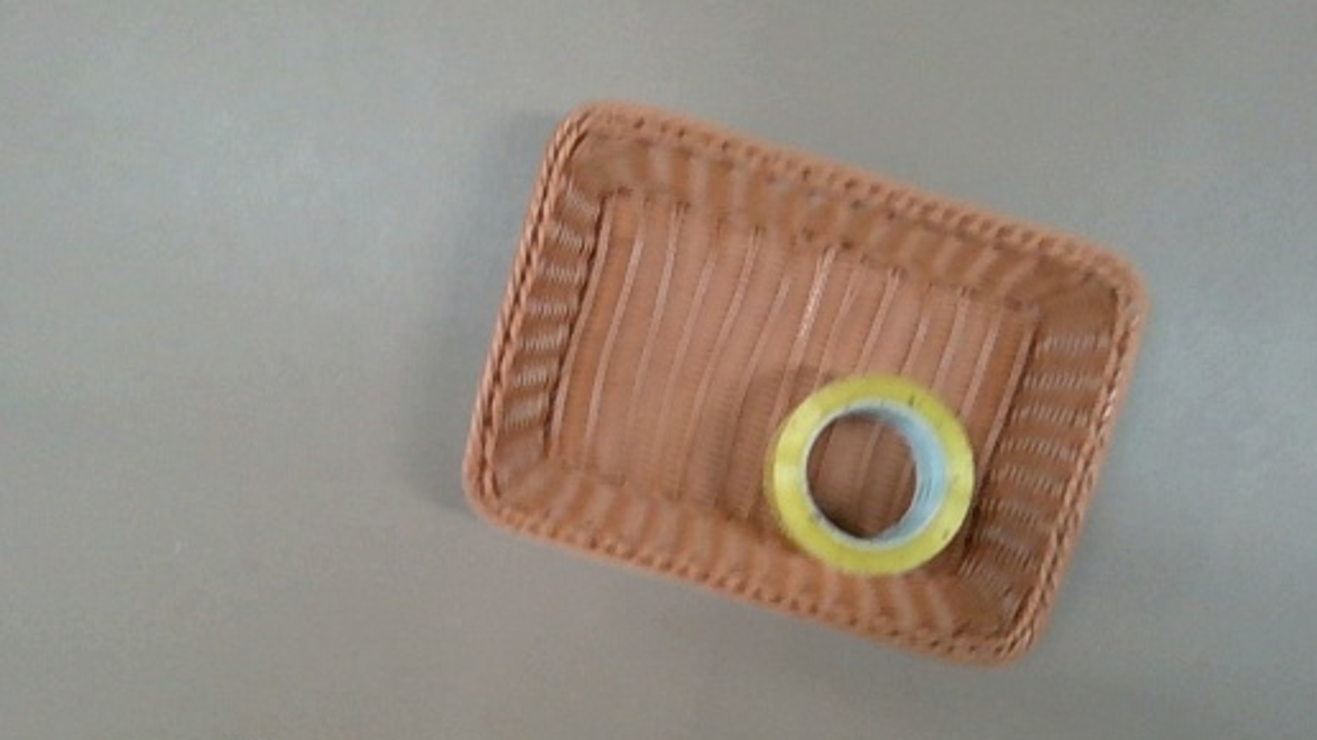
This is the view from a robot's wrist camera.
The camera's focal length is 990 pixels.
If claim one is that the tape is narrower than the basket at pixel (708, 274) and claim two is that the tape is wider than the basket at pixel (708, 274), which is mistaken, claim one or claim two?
Claim two.

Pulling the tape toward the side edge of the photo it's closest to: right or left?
Right.

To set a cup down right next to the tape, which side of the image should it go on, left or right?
Right.

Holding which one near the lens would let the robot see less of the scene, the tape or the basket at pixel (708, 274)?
The basket.

